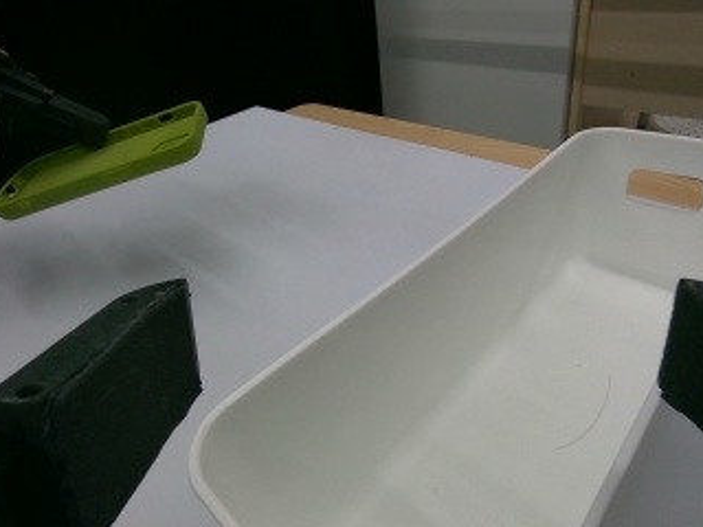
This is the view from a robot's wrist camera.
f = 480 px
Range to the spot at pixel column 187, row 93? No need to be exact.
117 cm.

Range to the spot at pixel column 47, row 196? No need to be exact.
34 cm.

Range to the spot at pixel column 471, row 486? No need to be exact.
20 cm.

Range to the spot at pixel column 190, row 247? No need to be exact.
42 cm.

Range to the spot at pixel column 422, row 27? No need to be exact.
153 cm.

